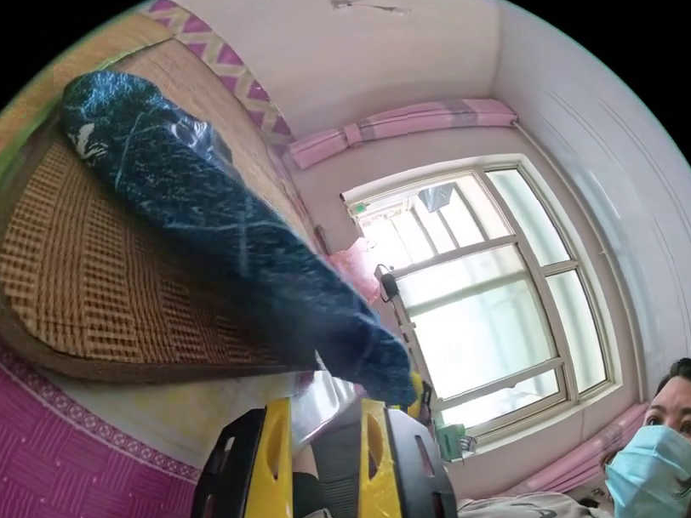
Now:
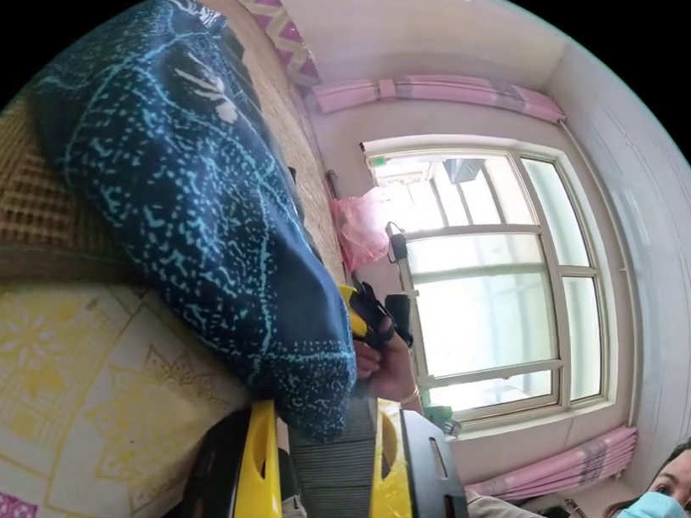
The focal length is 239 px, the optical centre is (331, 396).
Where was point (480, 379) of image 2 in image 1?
[490, 392]
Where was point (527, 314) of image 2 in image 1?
[522, 321]
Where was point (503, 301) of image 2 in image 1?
[500, 312]
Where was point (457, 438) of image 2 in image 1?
[475, 453]
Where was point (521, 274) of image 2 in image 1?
[511, 283]
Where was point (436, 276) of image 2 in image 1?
[431, 304]
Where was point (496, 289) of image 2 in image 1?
[492, 302]
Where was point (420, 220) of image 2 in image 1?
[410, 254]
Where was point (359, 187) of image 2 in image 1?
[346, 238]
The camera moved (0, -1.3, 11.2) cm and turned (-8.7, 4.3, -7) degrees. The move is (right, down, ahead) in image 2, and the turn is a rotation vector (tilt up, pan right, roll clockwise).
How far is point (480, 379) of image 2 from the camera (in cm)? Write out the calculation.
In image 1: (490, 392)
Lens distortion: too large to triangulate
Estimated depth ≈ 152.0 cm
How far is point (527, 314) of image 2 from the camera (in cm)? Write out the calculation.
In image 1: (522, 321)
Lens distortion: too large to triangulate
Estimated depth ≈ 135.5 cm
